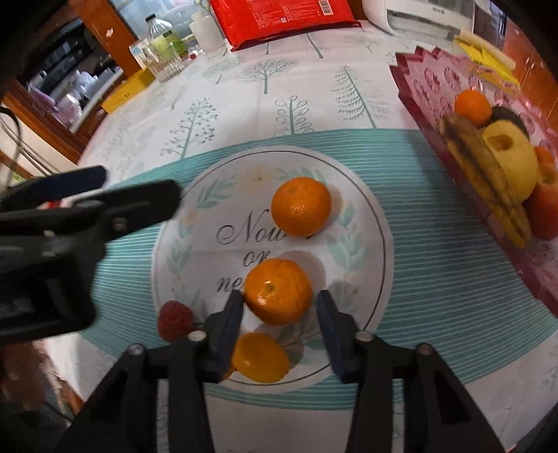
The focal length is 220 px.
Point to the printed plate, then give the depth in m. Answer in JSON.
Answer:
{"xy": [369, 208], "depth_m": 0.146}

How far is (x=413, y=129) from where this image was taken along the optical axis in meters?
0.159

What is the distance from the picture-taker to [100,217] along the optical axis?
0.047m

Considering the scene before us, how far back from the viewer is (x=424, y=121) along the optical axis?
0.277ft

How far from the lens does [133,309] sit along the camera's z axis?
0.551 ft

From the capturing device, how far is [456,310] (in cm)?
10.7

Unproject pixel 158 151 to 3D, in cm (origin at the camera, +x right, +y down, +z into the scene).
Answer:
(-16.1, -11.8, 23.4)

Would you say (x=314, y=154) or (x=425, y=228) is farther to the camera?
(x=314, y=154)

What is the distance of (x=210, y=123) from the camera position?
0.734ft

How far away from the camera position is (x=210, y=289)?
15.5cm

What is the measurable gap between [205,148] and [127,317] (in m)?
0.198

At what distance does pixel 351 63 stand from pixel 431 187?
0.226 m

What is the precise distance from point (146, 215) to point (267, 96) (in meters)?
0.226

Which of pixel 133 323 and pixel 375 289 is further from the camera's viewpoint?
pixel 133 323

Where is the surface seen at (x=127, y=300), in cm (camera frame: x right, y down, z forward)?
(-15.8, 6.3, 17.3)

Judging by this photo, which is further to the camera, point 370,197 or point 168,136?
point 168,136

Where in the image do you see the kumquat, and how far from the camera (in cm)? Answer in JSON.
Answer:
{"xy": [259, 356], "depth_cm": 10.7}

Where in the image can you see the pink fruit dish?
[429, 76]

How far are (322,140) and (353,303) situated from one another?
141 millimetres

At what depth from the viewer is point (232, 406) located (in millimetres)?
122
